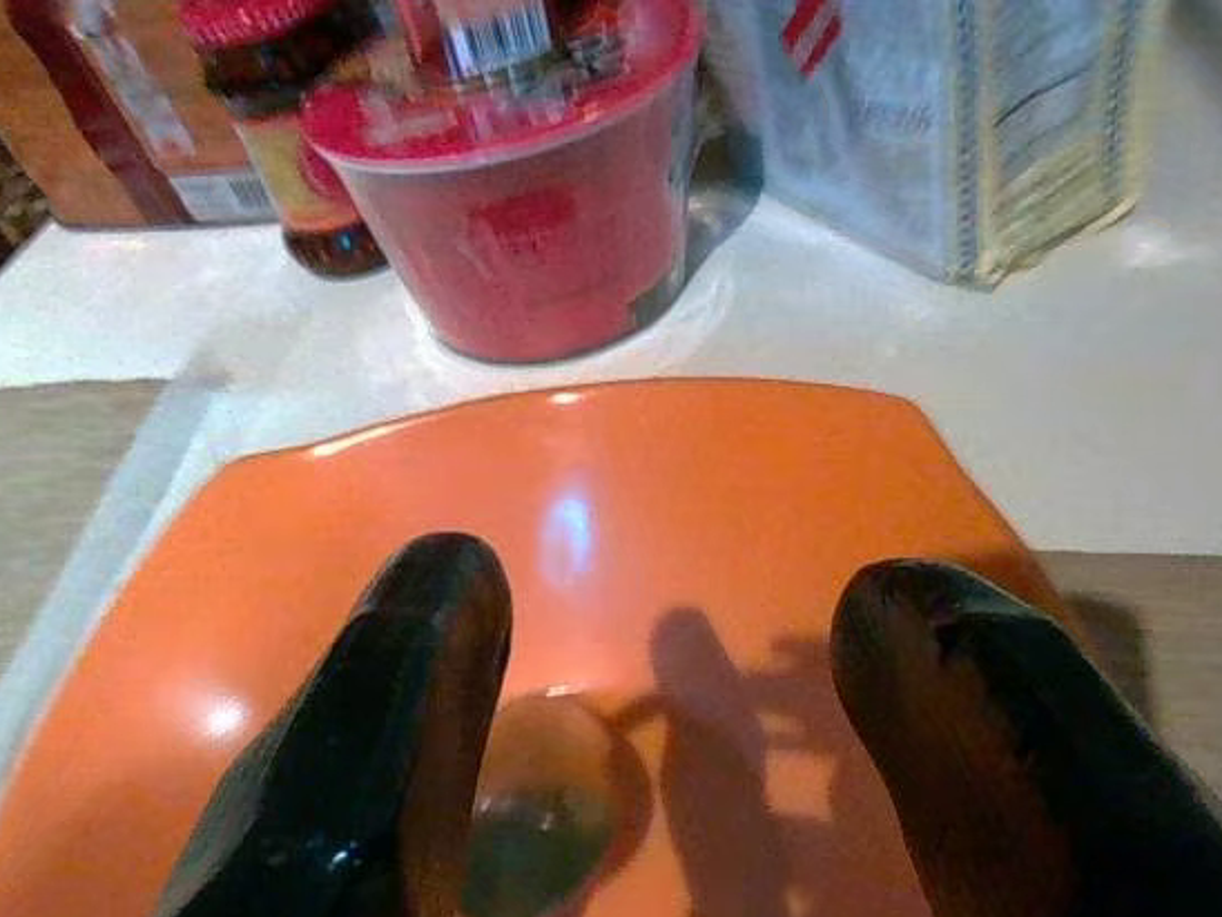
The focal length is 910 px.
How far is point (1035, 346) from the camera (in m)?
0.26
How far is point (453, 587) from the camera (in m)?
0.09
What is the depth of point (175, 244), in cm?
43.6
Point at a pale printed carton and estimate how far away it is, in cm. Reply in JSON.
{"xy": [980, 123], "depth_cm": 22.3}
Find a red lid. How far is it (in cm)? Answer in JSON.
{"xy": [656, 50], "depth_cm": 25.3}
